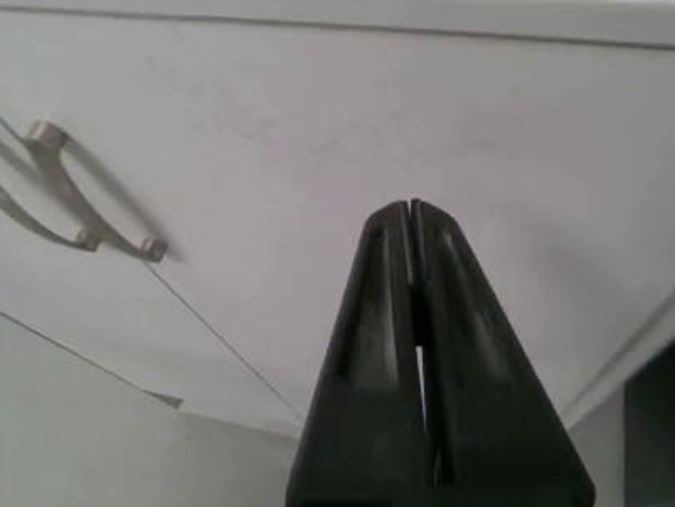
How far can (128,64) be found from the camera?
20.3cm

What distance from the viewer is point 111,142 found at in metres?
0.252

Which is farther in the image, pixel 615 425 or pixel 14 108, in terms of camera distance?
pixel 615 425

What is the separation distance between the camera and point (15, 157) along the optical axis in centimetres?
27.6

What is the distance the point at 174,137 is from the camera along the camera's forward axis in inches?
9.38

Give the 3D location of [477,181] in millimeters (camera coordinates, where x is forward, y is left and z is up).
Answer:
(217, -56, 29)

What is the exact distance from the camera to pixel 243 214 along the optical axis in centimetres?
29.0

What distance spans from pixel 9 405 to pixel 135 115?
97.0cm

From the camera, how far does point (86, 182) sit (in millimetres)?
292

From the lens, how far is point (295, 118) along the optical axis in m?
0.211

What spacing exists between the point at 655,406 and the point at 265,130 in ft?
2.637

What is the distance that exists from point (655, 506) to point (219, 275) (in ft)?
2.460

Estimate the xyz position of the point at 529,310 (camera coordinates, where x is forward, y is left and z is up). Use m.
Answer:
(0.305, -0.108, -0.032)

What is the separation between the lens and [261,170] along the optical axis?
0.247m

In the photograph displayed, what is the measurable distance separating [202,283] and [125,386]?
0.670m

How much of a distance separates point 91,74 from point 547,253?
0.206 metres

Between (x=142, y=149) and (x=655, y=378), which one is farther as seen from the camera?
(x=655, y=378)

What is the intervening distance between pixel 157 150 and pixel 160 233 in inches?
3.52

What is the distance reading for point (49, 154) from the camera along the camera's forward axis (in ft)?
0.809

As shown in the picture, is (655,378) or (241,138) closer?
(241,138)

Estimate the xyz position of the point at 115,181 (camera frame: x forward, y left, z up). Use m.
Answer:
(0.284, 0.112, 0.037)
